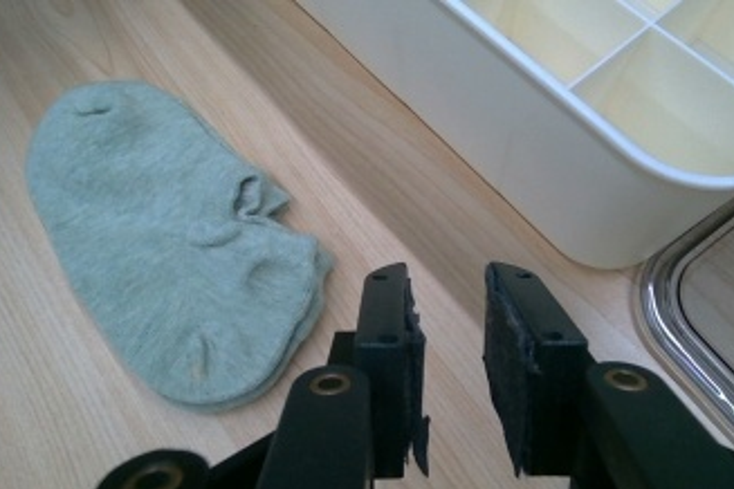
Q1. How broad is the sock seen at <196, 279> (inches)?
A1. 3.3

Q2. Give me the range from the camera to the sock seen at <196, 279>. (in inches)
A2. 7.5

